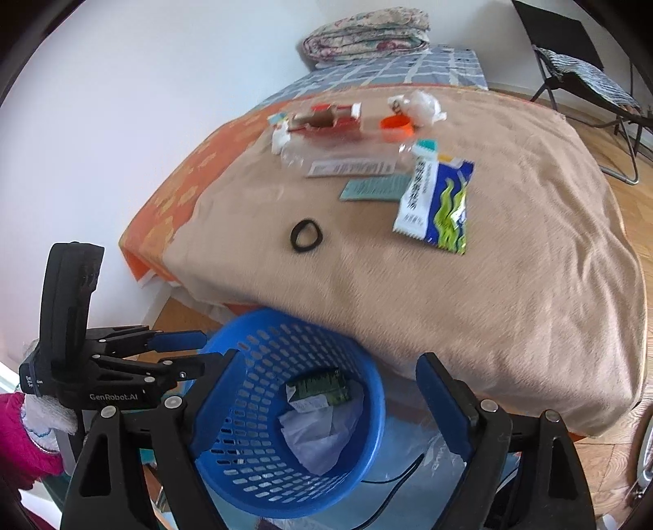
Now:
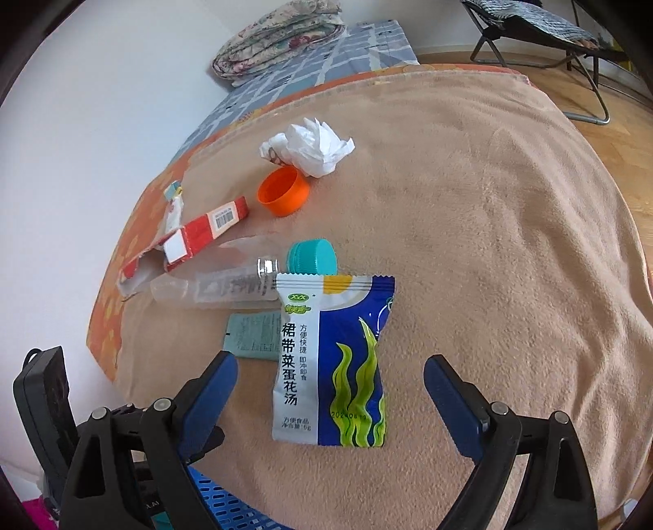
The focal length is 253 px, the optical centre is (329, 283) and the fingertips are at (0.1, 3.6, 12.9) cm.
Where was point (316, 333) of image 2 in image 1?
[436, 170]
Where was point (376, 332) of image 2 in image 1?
[466, 181]
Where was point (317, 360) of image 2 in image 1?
[435, 182]
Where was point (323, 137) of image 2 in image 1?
[435, 102]
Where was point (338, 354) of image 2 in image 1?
[446, 184]
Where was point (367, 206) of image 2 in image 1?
[452, 147]
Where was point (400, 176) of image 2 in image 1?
[473, 140]
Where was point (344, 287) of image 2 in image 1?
[448, 160]
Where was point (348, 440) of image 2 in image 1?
[443, 242]
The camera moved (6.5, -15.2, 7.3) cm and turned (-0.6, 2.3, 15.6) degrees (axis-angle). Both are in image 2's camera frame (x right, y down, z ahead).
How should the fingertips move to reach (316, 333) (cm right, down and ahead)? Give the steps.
In image 1: (436, 170)
Lens distortion: too large to triangulate
Depth by eye ≈ 12.7 cm
Right of the camera = (x - centre x) * depth / focal length = (316 - 329) * 12.7 / 253 = -0.7 cm
Down from the camera = (y - centre y) * depth / focal length = (333 - 283) * 12.7 / 253 = 2.5 cm
Offset = (right, down, depth) - fingertips = (-0.7, 2.5, 12.7) - (0.1, 3.6, 12.9) = (-0.8, -1.1, -0.2) cm
Between the fingers? maybe
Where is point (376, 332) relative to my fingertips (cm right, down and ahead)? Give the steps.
In image 1: (466, 181)
Lens distortion: too large to triangulate
Depth by eye ≈ 12.6 cm
Right of the camera ≈ 2.5 cm
Down from the camera ≈ 2.5 cm
Offset = (right, down, depth) - fingertips = (2.5, 2.5, 12.6) - (0.1, 3.6, 12.9) = (2.4, -1.1, -0.3) cm
Between the fingers? maybe
